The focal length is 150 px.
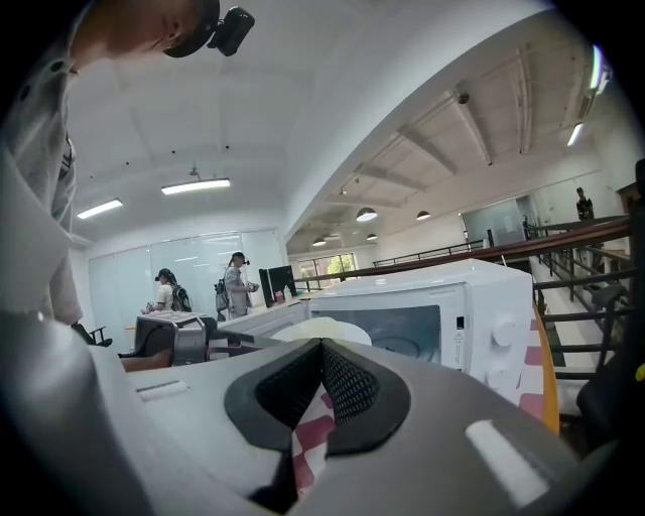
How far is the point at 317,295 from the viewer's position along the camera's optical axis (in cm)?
36.8

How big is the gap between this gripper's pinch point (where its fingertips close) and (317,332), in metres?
0.114

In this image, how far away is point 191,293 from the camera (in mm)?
2716

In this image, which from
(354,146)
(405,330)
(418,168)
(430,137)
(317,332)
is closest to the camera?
(317,332)

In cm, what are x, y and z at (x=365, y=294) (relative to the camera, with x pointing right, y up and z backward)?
(8.1, -6.5, -28.4)

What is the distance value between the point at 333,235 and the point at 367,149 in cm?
420.6

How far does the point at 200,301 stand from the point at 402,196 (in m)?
6.826

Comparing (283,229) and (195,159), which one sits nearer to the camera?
(195,159)

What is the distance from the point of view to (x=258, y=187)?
3.503 meters

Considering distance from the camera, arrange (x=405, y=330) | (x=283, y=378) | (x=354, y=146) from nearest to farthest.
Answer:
1. (x=283, y=378)
2. (x=405, y=330)
3. (x=354, y=146)

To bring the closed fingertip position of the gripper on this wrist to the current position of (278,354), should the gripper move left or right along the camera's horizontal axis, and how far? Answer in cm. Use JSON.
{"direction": "left", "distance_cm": 2.0}

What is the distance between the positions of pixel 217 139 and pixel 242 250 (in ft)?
7.783

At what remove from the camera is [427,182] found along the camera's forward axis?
446.5 cm

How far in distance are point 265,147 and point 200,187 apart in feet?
5.030

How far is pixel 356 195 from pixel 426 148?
2.472m

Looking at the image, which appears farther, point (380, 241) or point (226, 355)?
point (380, 241)

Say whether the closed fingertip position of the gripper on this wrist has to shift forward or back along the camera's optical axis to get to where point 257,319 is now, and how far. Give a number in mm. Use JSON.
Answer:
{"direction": "forward", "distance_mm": 179}

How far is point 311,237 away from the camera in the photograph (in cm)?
518.6

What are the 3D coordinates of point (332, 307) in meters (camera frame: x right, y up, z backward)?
(0.020, -0.106, -0.335)

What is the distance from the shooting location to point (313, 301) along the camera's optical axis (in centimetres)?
36.4

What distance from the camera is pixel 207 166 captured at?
245.1 cm

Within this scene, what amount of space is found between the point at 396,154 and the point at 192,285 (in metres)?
5.873

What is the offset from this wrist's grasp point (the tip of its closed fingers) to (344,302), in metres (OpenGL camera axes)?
(0.051, -0.036, -0.208)

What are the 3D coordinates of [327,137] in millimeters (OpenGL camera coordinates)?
(51, 1620, -1682)

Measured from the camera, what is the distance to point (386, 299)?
0.854 ft

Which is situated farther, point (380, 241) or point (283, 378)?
point (380, 241)

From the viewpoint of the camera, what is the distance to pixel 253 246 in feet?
11.326
